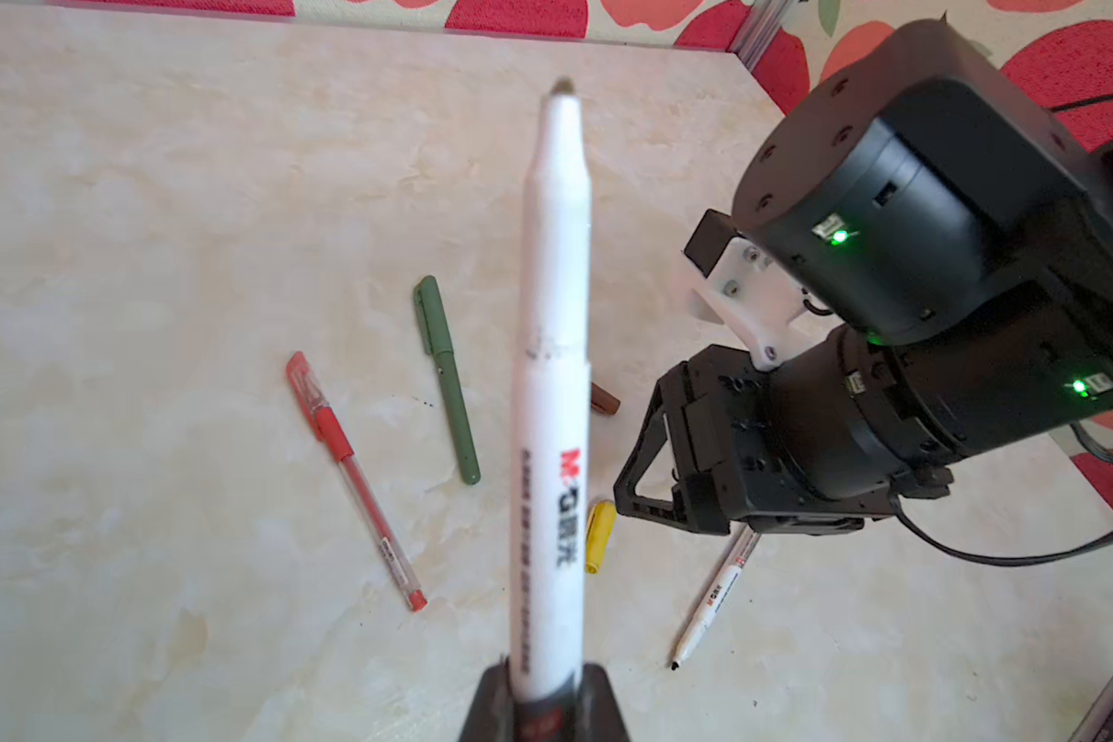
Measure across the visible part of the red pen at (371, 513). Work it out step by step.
Physical span ~ 15.1 cm
Edge pixels: (290, 358), (422, 609)
Span in pixels = sqrt((422 - 290)**2 + (609 - 358)**2) = 284 px
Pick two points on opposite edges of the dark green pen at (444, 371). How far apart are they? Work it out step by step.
Physical span ~ 13.3 cm
Edge pixels: (422, 280), (472, 483)
Span in pixels = sqrt((472 - 422)**2 + (483 - 280)**2) = 209 px
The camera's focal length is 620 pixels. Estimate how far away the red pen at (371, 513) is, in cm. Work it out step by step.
Depth = focal length * physical span / span in pixels = 620 * 15.1 / 284 = 33.0 cm
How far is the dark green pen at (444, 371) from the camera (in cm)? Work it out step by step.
Depth = focal length * physical span / span in pixels = 620 * 13.3 / 209 = 39.5 cm
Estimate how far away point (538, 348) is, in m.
0.076
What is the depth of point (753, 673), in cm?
35.8
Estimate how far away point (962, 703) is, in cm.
40.0
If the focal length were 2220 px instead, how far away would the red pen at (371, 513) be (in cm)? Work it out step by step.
Depth = focal length * physical span / span in pixels = 2220 * 15.1 / 284 = 118.0 cm
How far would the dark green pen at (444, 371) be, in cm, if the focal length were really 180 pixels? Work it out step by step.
Depth = focal length * physical span / span in pixels = 180 * 13.3 / 209 = 11.5 cm
